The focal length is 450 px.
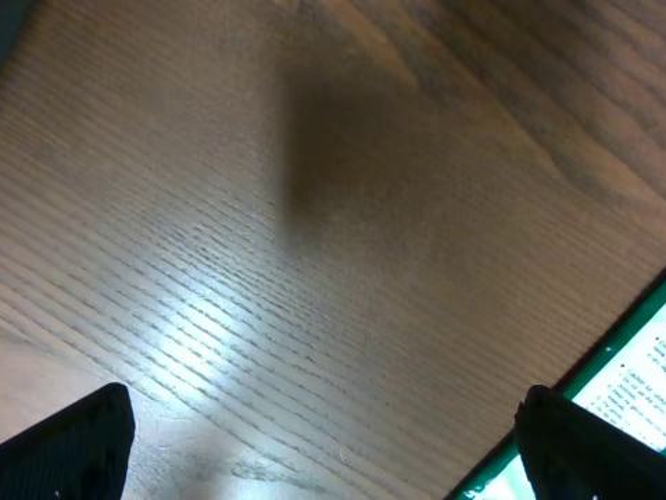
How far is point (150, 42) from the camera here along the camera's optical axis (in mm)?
178

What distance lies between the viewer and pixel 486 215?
19.5 cm

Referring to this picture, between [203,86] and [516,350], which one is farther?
[516,350]

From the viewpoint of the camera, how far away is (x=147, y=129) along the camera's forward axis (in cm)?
18.3

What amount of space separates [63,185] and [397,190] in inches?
5.54

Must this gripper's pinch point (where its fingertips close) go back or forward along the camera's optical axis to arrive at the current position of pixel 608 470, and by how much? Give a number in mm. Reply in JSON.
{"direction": "back", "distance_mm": 28}

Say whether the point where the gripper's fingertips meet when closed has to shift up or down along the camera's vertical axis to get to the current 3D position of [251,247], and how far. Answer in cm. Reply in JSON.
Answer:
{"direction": "up", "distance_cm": 3.5}

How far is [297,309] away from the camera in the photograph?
7.80 inches

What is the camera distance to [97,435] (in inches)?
3.17

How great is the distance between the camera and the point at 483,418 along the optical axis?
0.210m

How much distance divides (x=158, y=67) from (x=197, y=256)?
7.8 cm

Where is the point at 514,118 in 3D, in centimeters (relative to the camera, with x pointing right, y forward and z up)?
(7.5, 18.9, 5.5)

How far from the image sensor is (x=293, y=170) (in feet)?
0.618

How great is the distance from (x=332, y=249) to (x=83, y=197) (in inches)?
4.22

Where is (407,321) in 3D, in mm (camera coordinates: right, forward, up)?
(33, 201, -32)

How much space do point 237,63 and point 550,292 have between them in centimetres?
16.6

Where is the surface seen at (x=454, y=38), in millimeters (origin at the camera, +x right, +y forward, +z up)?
(49, 182, 85)

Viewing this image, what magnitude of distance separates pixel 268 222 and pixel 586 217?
13.7cm

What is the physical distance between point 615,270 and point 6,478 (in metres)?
0.222

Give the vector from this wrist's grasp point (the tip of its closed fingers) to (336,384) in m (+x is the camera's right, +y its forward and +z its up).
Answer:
(0.005, 0.110, -0.027)

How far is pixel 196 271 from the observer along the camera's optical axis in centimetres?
19.4

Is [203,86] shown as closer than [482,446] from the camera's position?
Yes

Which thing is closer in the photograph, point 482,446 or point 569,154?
point 569,154

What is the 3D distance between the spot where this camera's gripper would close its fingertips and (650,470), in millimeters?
57

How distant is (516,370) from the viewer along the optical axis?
0.207 metres
